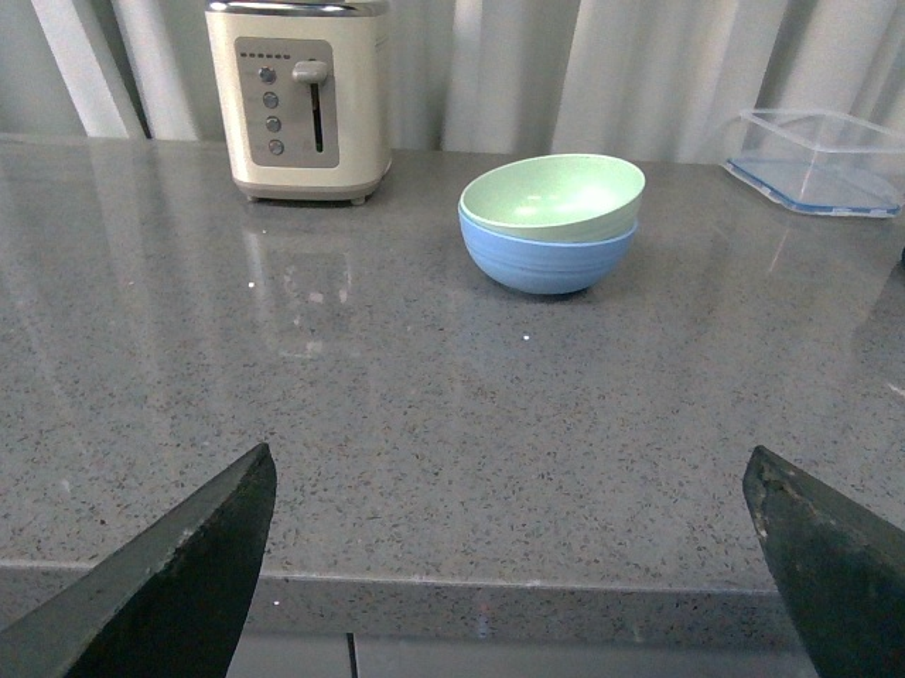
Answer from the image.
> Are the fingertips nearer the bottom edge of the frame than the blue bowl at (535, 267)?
yes
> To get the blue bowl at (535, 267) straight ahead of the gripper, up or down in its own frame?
down
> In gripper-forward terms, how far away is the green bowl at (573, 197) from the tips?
approximately 39.6 cm
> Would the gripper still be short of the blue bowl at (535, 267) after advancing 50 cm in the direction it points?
no
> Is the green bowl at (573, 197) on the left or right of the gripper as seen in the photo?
right
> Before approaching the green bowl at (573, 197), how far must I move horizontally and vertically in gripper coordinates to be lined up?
right by 9.4 cm, then down by 5.8 cm
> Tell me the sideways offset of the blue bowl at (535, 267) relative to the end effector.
right by 4.9 cm
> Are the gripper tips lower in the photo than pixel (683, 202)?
yes
